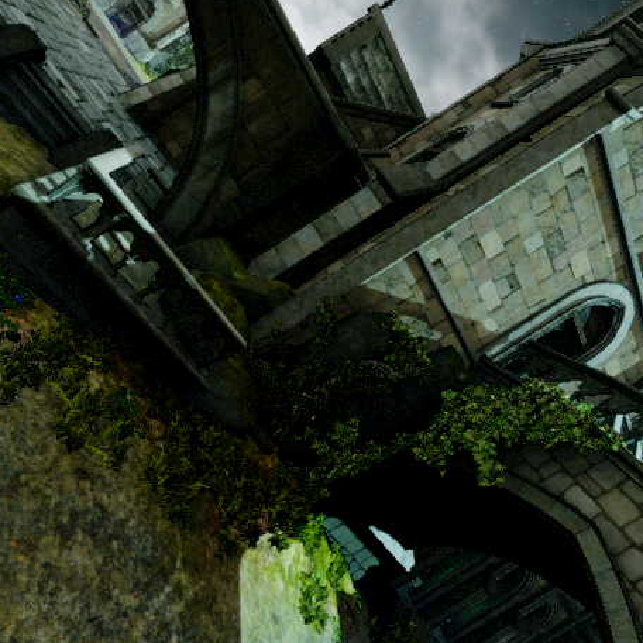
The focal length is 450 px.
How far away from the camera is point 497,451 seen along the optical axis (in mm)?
8100

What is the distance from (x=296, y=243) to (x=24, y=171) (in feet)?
17.9

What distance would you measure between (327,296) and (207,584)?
210 inches

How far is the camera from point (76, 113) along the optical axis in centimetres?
1056

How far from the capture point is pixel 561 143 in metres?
9.06

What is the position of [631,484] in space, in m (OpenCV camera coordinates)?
(5.00, 2.62, 6.96)

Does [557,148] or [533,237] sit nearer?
[557,148]

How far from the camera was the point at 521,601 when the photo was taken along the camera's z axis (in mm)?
18248

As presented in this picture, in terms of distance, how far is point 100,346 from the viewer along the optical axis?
727 centimetres

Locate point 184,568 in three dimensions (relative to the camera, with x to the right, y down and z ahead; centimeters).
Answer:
(-187, 341, 637)

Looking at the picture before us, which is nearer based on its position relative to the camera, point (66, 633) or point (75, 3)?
point (66, 633)

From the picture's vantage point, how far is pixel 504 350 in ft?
35.9

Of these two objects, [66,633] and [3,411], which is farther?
[3,411]

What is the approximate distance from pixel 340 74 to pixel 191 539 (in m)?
17.2

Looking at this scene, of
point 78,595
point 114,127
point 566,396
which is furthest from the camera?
point 114,127

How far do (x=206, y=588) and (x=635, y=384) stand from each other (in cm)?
1225

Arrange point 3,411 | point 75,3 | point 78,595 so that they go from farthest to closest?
point 75,3 > point 3,411 > point 78,595

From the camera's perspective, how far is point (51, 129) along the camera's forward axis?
388 inches

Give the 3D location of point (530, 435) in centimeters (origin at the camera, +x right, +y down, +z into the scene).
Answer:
(397, 214, 827)

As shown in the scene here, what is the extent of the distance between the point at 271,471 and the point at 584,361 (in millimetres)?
8610

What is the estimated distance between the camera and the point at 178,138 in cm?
1717

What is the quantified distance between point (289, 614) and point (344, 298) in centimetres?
599

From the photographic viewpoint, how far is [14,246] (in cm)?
680
